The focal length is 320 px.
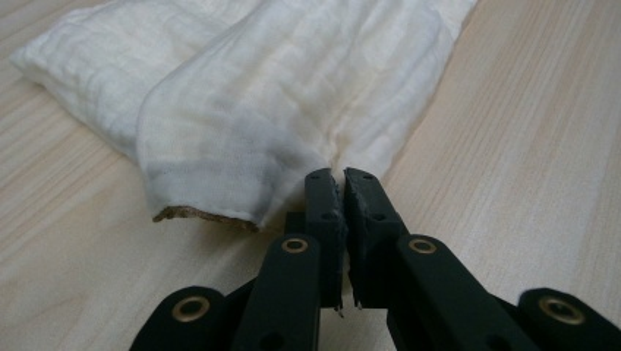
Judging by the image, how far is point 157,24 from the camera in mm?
152

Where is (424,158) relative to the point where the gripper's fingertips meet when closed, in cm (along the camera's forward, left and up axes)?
(1.3, -3.6, 1.4)

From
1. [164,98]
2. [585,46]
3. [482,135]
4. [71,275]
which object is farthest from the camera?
[585,46]

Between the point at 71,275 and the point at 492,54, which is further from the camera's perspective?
the point at 492,54

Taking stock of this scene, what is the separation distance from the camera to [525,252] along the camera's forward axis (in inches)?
4.43

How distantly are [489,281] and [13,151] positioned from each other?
0.183 metres

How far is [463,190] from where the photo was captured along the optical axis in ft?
0.399

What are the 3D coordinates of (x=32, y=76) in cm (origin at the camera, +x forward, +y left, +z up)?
(13.3, 11.7, 4.2)

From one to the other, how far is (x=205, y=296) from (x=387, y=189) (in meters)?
0.078

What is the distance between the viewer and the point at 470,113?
137 millimetres

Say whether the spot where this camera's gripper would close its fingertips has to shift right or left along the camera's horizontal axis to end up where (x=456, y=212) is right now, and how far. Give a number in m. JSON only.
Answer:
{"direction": "right", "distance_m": 0.045}

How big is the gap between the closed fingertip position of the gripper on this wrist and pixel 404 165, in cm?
3.2

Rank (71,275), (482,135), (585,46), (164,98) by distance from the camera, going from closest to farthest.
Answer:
(164,98) → (71,275) → (482,135) → (585,46)

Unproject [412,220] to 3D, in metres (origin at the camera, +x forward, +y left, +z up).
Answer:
(0.116, -0.037, -0.016)

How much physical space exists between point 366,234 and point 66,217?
107mm

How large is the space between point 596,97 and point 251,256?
16.6 centimetres

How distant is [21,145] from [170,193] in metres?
0.086

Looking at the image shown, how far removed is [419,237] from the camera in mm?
73

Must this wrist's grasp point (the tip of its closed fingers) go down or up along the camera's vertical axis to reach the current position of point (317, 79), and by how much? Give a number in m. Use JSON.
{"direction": "up", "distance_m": 0.042}

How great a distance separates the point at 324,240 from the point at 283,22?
66 mm

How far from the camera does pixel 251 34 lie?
0.301 ft

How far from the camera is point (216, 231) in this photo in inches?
4.42

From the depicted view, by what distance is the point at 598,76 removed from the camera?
148 millimetres

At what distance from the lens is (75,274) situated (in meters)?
0.105

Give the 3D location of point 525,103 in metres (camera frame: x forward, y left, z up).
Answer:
(0.140, -0.095, 0.032)

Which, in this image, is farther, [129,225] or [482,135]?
[482,135]
